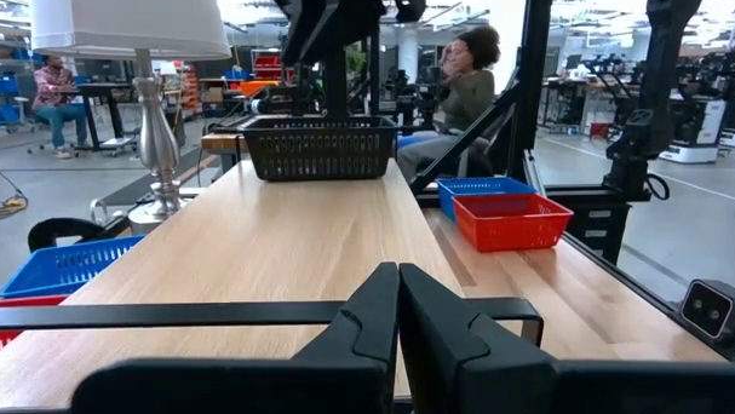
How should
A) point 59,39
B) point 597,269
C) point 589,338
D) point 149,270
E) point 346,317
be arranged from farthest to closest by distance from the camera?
point 597,269 > point 59,39 > point 589,338 > point 149,270 > point 346,317

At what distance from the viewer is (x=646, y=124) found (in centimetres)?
74.6

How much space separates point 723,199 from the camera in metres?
3.743

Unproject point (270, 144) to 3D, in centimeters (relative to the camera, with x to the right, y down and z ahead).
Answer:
(-10.3, -6.6, 41.7)

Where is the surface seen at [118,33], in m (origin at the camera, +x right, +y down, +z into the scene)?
(-0.298, -0.208, 0.468)

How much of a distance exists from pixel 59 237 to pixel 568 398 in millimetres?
750

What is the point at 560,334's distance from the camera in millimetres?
407

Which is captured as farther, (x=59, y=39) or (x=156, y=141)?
(x=156, y=141)

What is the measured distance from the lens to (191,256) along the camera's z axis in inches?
9.96

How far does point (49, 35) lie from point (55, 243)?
11.89 inches

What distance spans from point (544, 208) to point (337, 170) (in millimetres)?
376

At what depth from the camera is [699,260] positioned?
2572mm

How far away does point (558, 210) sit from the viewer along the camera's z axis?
0.595 m

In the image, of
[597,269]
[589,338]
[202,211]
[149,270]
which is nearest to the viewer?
[149,270]

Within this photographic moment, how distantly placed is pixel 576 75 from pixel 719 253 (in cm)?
350.9

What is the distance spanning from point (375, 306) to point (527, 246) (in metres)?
0.570

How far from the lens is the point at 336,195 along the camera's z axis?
1.255 ft

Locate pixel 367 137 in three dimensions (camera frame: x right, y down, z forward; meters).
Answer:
(0.000, -0.073, 0.417)

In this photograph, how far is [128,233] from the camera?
65.8 cm

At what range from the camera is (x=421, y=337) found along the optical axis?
0.245ft

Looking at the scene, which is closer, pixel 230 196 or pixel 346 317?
pixel 346 317

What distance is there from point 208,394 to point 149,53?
2.006ft

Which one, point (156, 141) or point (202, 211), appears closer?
point (202, 211)
